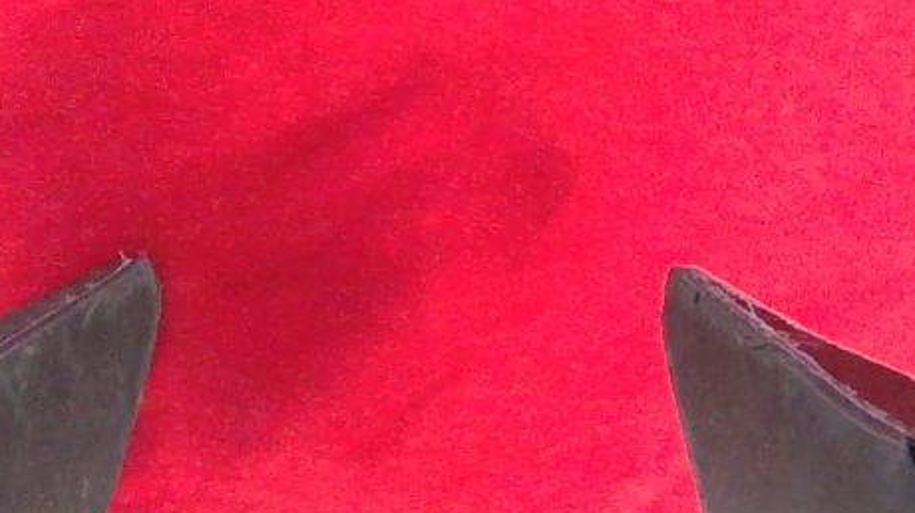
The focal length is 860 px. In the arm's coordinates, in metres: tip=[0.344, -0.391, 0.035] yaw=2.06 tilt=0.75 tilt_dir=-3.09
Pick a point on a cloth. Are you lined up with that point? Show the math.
Cloth: pixel (426, 8)
Going straight down, the gripper lands at: (383, 259)
Error right in the picture ≈ 0.007 m
Error up in the picture ≈ 0.046 m
Picture right, in the arm's axes = (cos(yaw), sin(yaw)) = (cos(2.06), sin(2.06)) = (-0.470, 0.883)
Picture up, in the arm's axes = (-sin(yaw), cos(yaw)) = (-0.883, -0.470)
Move = error right × picture right + error up × picture up = 0.007 × (-0.470, 0.883) + 0.046 × (-0.883, -0.470) = (-0.044, -0.015) m
Target = tip + move = (0.344, -0.391) + (-0.044, -0.015) = (0.300, -0.406) m
Distance to move = √((-0.044)² + (-0.015)²) = 0.046 m
Lined up (within 0.02 m)? 0.046 ≥ 0.02, so no
